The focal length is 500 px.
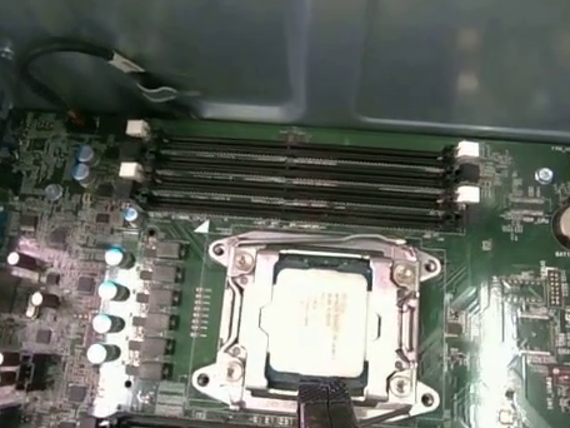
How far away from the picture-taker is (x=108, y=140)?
24.0 centimetres

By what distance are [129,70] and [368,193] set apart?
11.5 cm

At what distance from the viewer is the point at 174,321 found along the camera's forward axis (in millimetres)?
217

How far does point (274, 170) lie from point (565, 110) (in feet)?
0.42

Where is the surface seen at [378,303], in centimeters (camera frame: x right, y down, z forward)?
(3.9, 3.8, 20.8)

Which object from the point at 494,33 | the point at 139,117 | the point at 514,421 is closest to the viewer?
the point at 494,33

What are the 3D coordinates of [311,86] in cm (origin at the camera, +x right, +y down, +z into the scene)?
(1.1, -5.3, 20.7)

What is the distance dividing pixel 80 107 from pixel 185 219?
75 mm

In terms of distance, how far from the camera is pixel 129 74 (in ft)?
0.69

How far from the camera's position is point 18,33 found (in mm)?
185

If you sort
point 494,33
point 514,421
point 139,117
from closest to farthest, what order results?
point 494,33, point 514,421, point 139,117

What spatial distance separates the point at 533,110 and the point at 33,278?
0.23 m

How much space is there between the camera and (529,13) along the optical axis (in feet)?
0.49

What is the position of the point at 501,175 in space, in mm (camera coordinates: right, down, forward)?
(101, -18, 227)

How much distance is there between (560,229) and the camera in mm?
215

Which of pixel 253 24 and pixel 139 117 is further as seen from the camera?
pixel 139 117

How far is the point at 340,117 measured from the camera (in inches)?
9.01

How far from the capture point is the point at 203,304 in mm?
218

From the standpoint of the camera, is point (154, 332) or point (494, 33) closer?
point (494, 33)

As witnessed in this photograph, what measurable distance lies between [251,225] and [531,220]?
0.13 meters

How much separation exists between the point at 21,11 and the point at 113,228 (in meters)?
0.10

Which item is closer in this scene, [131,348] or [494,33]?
[494,33]

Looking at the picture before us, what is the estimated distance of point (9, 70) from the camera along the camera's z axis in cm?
20.2
